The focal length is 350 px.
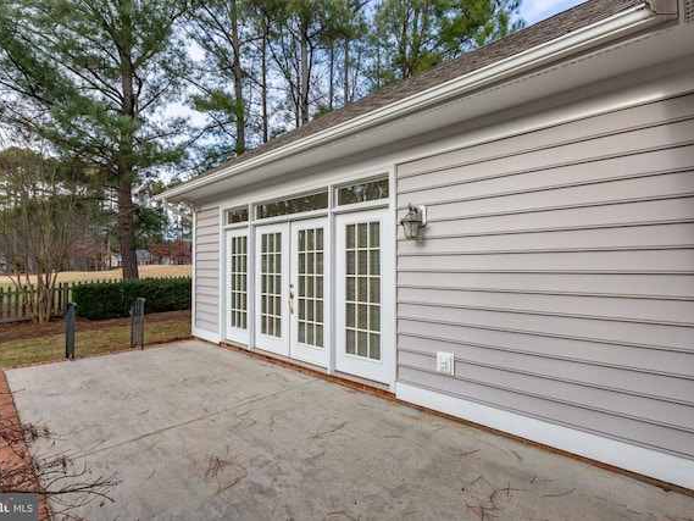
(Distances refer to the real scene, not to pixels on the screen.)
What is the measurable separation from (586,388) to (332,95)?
11943mm

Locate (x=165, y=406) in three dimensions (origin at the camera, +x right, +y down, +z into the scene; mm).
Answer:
(-1649, 1327, 3192)

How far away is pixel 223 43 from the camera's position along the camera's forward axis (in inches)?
426

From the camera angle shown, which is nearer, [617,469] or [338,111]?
[617,469]

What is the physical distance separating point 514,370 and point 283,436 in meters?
1.79

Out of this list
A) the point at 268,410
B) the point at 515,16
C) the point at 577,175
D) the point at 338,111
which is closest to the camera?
the point at 577,175

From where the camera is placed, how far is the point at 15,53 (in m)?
7.63

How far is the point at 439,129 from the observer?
10.2 ft

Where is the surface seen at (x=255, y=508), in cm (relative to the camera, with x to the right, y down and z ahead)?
(-49, 132, 188)

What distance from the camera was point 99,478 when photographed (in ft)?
6.92

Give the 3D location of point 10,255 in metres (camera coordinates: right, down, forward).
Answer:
(-7.27, -0.11, 7.58)

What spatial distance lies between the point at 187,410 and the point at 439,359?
2263 millimetres

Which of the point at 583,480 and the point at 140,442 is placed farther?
the point at 140,442

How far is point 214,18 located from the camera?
10.4 metres

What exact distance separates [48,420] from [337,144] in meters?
3.47

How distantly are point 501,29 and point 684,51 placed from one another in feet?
26.4

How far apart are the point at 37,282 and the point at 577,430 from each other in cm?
1014

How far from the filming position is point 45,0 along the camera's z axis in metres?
7.94

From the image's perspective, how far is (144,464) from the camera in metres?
2.28

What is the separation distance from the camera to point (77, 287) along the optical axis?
26.6 feet

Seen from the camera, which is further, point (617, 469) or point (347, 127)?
point (347, 127)

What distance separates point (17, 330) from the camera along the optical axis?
282 inches

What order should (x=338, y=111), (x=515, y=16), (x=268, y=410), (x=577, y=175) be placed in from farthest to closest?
(x=515, y=16), (x=338, y=111), (x=268, y=410), (x=577, y=175)
